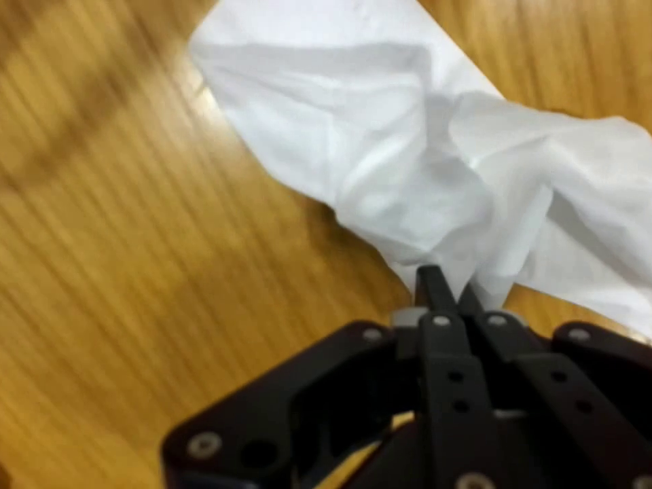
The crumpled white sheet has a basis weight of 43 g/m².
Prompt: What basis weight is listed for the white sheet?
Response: The white sheet's basis weight is listed as 43 g/m².

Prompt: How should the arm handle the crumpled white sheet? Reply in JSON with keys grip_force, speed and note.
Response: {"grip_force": "low", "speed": "slow", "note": "Pinch a raised fold and lift gently, since the thin material could tear or snag."}

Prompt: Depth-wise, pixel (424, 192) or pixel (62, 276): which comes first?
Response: Pixel (424, 192).

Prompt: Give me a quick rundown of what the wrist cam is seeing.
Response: A black gripper reaches in from the bottom of the frame towards a crumpled, thin white sheet that looks like tissue or cloth. The sheet lies on a shiny wood-grain surface, with the fingertips right at its lower edge.

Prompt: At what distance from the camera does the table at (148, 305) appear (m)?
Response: 0.196 meters.

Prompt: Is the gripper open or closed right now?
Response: It looks closed or very nearly closed, with the fingertips close together.

